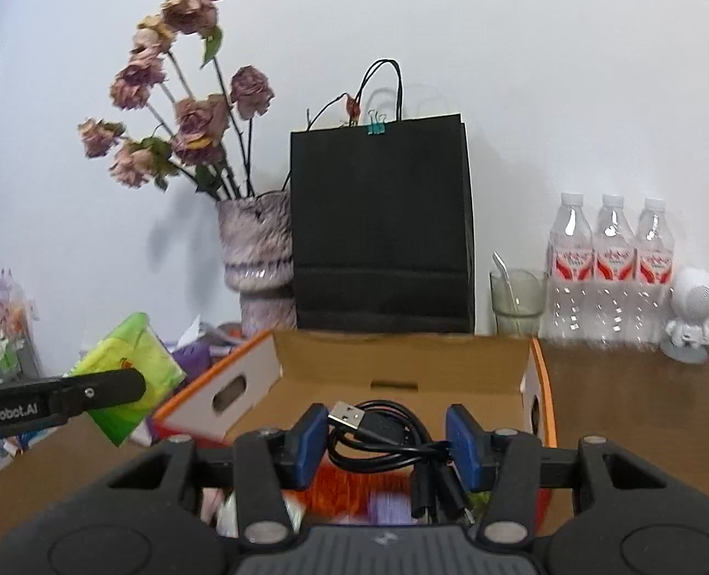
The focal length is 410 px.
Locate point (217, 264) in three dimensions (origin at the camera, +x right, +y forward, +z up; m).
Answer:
(-0.281, 0.808, 0.050)

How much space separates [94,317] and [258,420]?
0.94 m

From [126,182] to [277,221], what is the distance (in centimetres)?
24.6

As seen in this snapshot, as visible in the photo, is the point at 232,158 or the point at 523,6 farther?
the point at 232,158

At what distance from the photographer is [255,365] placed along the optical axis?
48.1 cm

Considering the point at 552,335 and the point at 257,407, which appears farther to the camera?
the point at 552,335

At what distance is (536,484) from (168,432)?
0.32 metres

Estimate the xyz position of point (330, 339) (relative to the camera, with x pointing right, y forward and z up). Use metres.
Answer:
(-0.029, 0.491, -0.062)

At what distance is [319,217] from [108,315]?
833mm

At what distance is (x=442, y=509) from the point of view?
0.372 feet

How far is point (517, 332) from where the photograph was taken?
54.2 centimetres

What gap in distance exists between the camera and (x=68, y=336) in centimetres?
118.1

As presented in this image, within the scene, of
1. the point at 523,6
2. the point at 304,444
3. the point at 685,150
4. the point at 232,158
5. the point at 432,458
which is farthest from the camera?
the point at 232,158

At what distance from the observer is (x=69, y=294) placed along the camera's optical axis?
110.6cm

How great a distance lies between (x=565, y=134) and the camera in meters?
0.50

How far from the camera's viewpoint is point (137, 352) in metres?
0.25

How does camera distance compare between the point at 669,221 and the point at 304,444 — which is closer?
the point at 304,444

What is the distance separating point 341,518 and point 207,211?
68.6cm

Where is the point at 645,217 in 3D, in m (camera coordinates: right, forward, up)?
(0.404, 0.460, 0.108)

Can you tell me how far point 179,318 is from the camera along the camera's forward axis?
35.43 inches

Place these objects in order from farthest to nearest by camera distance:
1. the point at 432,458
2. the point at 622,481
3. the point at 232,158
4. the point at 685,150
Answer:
the point at 232,158 → the point at 685,150 → the point at 432,458 → the point at 622,481

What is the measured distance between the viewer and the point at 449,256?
1.641 feet

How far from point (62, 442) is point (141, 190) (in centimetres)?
62.6
